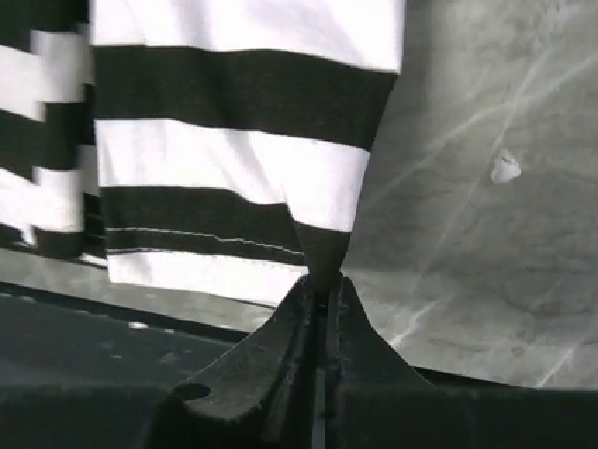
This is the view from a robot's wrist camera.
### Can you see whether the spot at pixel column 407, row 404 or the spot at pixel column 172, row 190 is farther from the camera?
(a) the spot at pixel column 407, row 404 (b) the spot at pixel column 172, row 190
(b)

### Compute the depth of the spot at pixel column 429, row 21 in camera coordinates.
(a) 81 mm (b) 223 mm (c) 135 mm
(c)

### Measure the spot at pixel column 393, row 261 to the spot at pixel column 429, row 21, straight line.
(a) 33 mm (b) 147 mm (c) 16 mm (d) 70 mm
(d)

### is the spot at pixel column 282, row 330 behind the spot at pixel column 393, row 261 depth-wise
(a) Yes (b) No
(b)

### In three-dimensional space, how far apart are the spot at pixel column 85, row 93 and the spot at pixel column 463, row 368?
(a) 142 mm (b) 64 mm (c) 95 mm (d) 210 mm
(a)

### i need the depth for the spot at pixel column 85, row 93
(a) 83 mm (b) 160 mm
(b)

